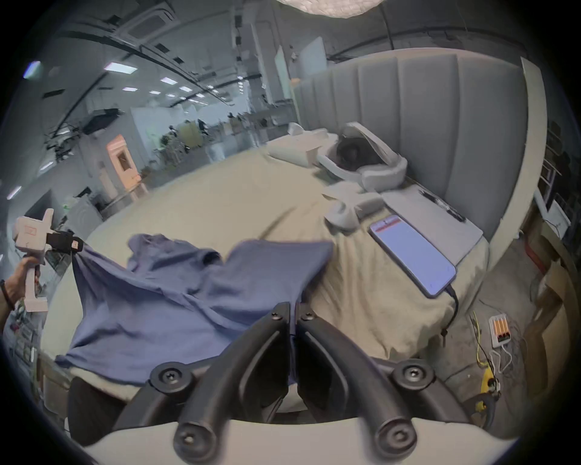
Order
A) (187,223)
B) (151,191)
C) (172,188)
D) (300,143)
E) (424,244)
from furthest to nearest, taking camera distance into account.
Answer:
1. (151,191)
2. (172,188)
3. (300,143)
4. (187,223)
5. (424,244)

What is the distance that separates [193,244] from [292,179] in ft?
1.055

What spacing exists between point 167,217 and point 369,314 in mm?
616

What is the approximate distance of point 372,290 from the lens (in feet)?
0.663

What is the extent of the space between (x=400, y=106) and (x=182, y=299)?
23.73 inches

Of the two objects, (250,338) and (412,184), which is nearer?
(250,338)

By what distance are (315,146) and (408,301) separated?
51.8 centimetres

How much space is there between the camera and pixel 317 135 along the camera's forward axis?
597mm

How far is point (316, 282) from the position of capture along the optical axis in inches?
8.97

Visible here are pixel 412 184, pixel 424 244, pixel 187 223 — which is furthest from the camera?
pixel 187 223

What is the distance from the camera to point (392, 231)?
266 millimetres

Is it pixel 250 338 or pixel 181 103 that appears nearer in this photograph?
pixel 250 338

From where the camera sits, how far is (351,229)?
0.964 feet

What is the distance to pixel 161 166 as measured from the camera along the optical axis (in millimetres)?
4906

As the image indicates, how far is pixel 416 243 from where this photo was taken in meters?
0.234

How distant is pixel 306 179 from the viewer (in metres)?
0.471

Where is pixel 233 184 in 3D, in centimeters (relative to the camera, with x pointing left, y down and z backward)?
(19.5, -16.7, -55.7)

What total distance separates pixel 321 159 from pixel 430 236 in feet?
1.097

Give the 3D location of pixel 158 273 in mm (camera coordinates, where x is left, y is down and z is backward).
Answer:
(250, 76, -257)

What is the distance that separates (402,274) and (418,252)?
51mm

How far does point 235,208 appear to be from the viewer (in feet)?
1.391

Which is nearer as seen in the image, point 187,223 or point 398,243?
point 398,243

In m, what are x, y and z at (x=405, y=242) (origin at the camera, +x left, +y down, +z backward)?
(-0.188, 0.016, -0.242)
